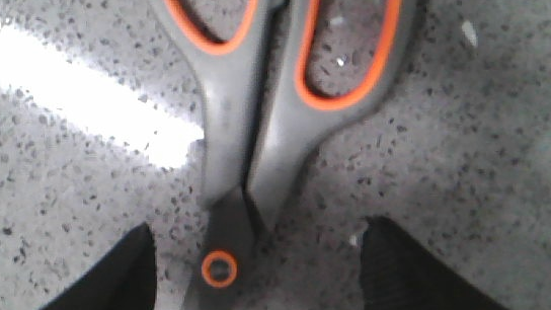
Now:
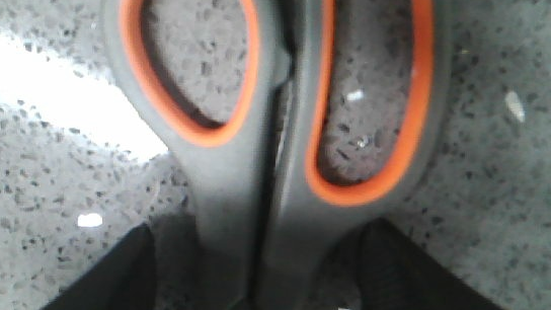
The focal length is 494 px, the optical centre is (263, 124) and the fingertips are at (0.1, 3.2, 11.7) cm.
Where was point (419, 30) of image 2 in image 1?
out of view
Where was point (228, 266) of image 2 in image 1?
[227, 157]
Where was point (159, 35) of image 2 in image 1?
out of view
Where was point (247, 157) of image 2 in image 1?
[247, 65]
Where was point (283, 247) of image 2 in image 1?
[273, 143]
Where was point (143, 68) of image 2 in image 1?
out of view
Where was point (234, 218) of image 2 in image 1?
[234, 115]
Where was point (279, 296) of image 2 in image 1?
[267, 185]
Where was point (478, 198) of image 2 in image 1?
[437, 111]
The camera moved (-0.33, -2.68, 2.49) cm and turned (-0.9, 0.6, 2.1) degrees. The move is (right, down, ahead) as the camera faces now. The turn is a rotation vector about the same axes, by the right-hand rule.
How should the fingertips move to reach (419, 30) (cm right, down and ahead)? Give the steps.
In image 1: out of view, so can't triangulate
Depth by eye ≈ 11.3 cm
Right of the camera = (x − centre x) × depth ÷ focal length = (419 − 263) × 11.3 ÷ 494 = 3.6 cm
Down from the camera = (y − centre y) × depth ÷ focal length = (30 − 124) × 11.3 ÷ 494 = -2.2 cm
Offset = (right, down, depth) − fingertips = (3.6, -2.2, 11.3) − (0.1, 3.2, 11.7) = (3.5, -5.4, -0.4) cm
Between the fingers? no
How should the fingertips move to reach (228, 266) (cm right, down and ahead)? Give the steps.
In image 1: (227, 157)
Lens distortion: small
Corrected for the turn = (227, 157) rotated by (0.9, -0.6, -2.1) degrees = (223, 151)
Shift in y = 151 − 266 = -115 px
Pixels from centre = 151 − 124 = 27 px
Depth = (focal length × move down − pixels from centre × move ahead) ÷ shift = (494 × (-2.68) − 27 × 2.49) ÷ (-115) = (-1323.92 − 67.23) ÷ (-115) = -1391.15 ÷ (-115) = 12.1 cm
Right of the camera = (x − centre x) × depth ÷ focal length = (228 − 263) × 12.1 ÷ 494 = -0.9 cm
Down from the camera = (y − centre y) × depth ÷ focal length = (266 − 124) × 12.1 ÷ 494 = 3.5 cm
Offset = (right, down, depth) − fingertips = (-0.9, 3.5, 12.1) − (0.1, 3.2, 11.7) = (-1.0, 0.3, 0.4) cm
Between the fingers? yes
